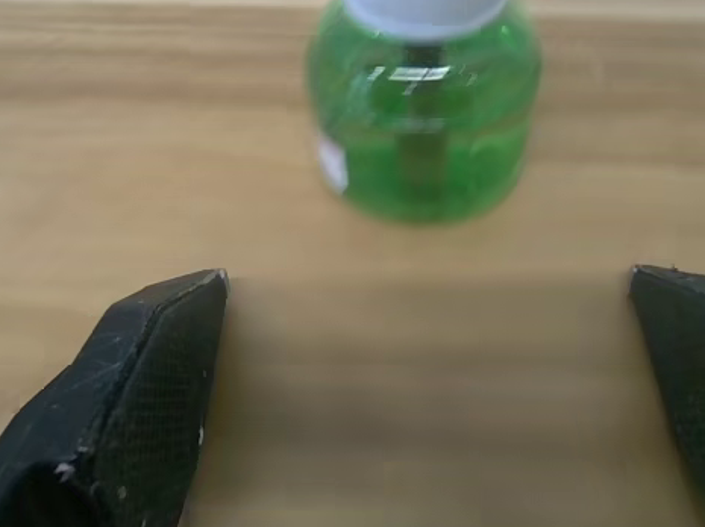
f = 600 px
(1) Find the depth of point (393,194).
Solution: 4.2 inches.
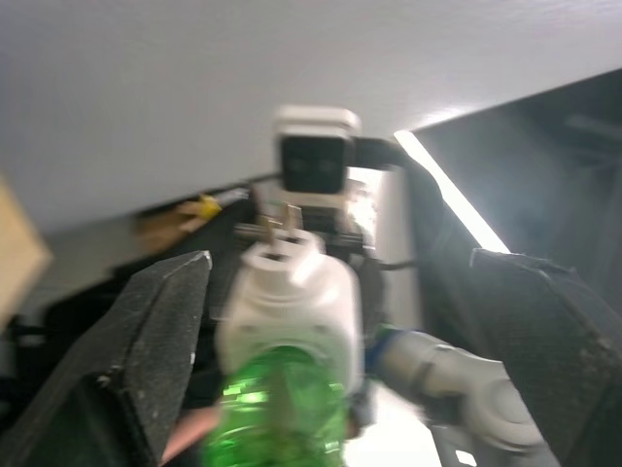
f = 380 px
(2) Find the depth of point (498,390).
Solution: 10.8 inches.
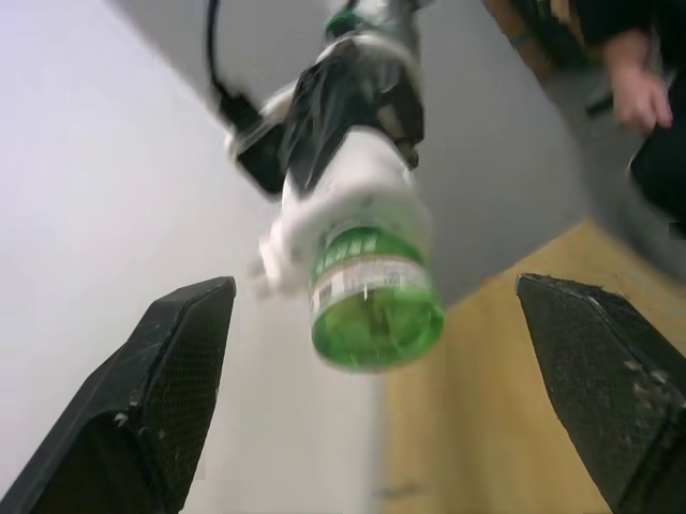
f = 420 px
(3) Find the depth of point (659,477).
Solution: 2.4 inches.
